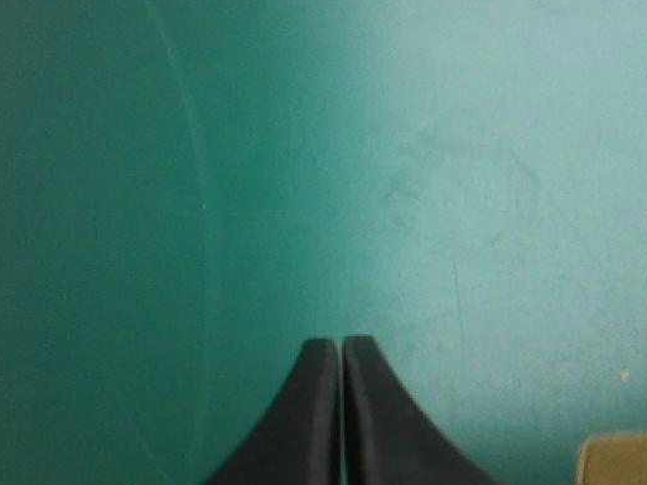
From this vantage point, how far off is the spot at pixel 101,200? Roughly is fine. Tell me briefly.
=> Roughly 16 inches.
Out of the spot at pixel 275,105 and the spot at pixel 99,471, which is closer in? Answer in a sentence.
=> Pretty sure it's the spot at pixel 99,471.
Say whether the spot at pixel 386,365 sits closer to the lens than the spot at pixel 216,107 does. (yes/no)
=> Yes
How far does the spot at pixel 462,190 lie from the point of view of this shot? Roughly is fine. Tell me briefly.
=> Depth: 16 inches.
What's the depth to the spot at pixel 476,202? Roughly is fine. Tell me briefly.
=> Depth: 15 inches.
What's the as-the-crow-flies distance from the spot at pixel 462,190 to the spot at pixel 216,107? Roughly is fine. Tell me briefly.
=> Approximately 7 inches.
